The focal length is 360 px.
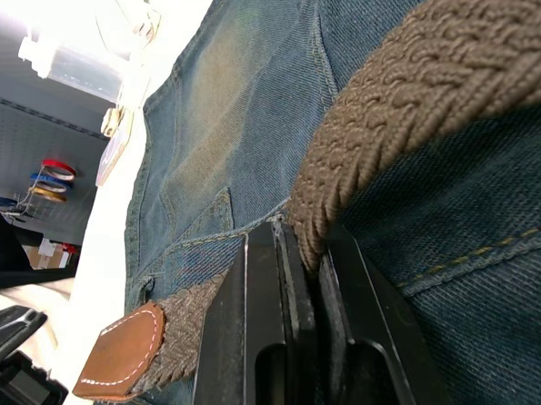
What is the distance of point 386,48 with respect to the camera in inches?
2.86

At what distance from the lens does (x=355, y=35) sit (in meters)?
0.126

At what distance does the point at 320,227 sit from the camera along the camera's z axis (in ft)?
0.243

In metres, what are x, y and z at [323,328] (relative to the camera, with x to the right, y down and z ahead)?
(0.010, 0.023, 0.065)

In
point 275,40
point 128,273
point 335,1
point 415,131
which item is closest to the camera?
point 415,131

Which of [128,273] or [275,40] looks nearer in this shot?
[275,40]

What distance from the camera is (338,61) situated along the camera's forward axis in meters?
0.129

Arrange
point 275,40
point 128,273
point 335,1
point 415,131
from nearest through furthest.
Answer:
point 415,131
point 335,1
point 275,40
point 128,273

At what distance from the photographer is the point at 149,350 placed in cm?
13.3

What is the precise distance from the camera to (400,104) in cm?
6.3

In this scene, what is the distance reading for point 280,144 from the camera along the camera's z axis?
0.157 m

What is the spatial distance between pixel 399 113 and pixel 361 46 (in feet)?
0.237

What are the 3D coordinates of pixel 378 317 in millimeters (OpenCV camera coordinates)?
(19, 20, 61)

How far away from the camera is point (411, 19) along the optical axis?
70 millimetres

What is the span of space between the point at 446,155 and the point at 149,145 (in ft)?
1.194

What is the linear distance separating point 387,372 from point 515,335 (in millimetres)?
29

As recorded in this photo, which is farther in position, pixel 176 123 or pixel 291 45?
pixel 176 123

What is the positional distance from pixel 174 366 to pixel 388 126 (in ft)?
0.334

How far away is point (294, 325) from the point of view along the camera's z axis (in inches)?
2.37

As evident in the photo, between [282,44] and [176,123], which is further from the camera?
[176,123]

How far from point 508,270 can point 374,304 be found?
28mm

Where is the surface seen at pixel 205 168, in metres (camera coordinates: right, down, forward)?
(-0.042, -0.022, 0.226)

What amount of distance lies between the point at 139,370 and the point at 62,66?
1.870 ft
